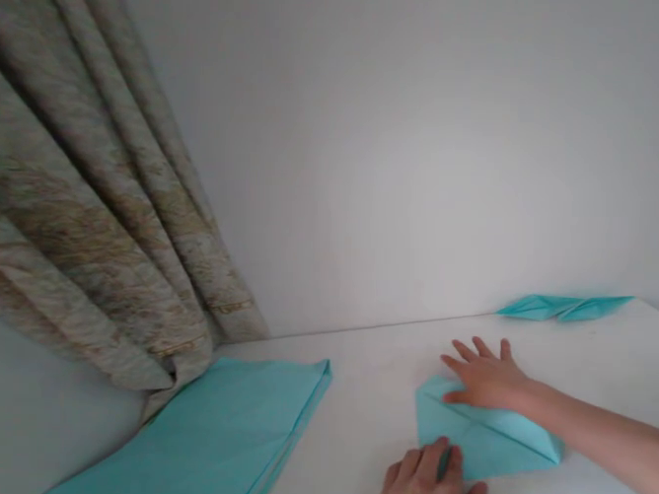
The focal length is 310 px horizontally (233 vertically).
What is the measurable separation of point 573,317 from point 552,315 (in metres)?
0.041

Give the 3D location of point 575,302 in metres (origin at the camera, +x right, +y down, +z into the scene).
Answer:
(0.488, 0.142, 0.495)

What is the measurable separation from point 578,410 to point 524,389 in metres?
0.060

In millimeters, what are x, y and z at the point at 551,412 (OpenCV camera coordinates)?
(221, 226, 240)

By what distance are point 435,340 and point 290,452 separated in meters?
0.310

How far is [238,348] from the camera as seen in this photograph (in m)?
0.664

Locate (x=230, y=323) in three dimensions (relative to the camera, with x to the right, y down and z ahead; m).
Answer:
(-0.179, 0.199, 0.657)

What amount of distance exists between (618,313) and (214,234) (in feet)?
2.461

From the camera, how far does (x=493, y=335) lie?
0.486 metres

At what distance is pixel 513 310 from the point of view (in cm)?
54.5

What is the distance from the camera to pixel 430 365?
1.494ft

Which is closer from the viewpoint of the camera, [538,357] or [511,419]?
[511,419]

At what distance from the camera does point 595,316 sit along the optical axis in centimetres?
45.5

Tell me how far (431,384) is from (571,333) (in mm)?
289

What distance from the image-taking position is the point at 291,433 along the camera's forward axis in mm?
395

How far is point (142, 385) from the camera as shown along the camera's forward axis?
48.0 centimetres

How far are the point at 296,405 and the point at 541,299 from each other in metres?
0.518

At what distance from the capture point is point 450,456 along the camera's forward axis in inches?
11.04

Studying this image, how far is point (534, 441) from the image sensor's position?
10.28 inches
